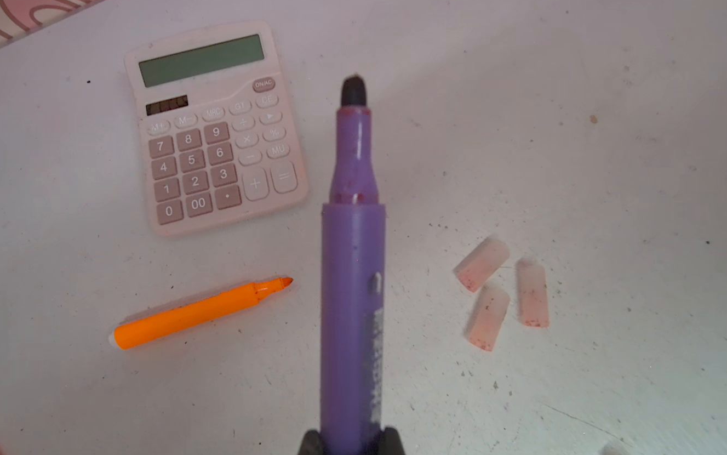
proximity winner the uncapped orange pen at pixel (201, 312) vs the purple pen at pixel (352, 293): The purple pen.
depth of the point at (671, 95): 323 mm.
the point at (662, 350)/the point at (532, 21) farther from lens: The point at (532, 21).
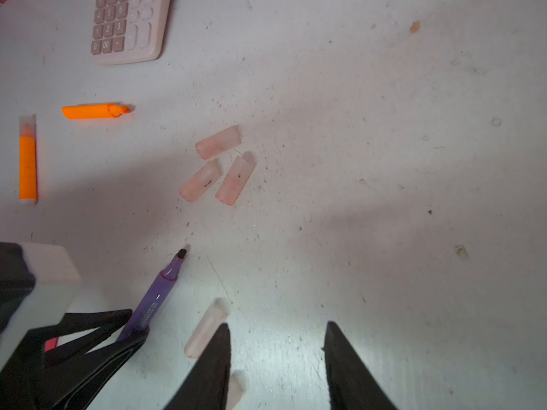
proximity winner the point at (533, 189) vs the purple pen at pixel (157, 298): The point at (533, 189).
depth of the point at (49, 277): 108 mm.
the point at (348, 392)/the point at (195, 138) farther from lens: The point at (195, 138).
